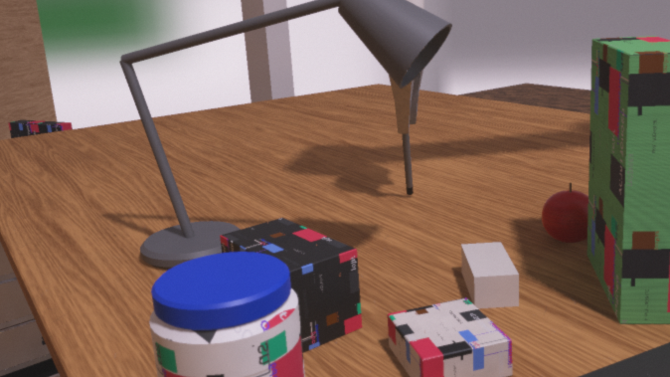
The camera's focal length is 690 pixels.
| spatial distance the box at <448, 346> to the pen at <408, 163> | 43 centimeters |
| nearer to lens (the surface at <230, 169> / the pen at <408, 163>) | The pen at <408, 163> |
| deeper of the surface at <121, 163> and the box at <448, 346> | The surface at <121, 163> |
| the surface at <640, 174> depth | 52 centimeters |
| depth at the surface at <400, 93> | 83 centimeters |
